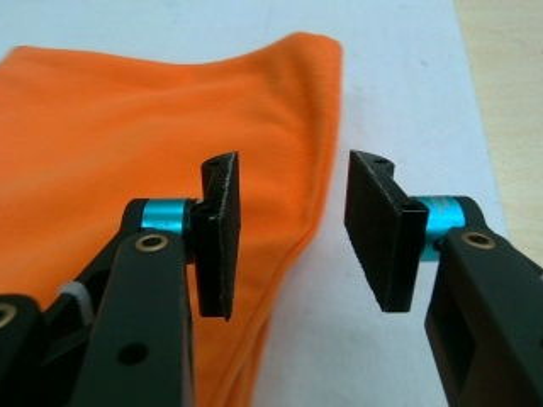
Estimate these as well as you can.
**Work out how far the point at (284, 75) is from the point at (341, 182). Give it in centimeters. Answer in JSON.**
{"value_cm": 5.6}

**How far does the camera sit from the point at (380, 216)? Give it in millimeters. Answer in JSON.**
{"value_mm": 89}

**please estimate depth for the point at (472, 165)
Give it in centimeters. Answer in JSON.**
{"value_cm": 17.2}

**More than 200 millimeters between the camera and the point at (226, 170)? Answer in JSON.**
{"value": false}

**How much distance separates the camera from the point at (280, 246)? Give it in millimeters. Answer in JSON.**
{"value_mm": 137}

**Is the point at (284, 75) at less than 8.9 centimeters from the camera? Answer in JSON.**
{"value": false}

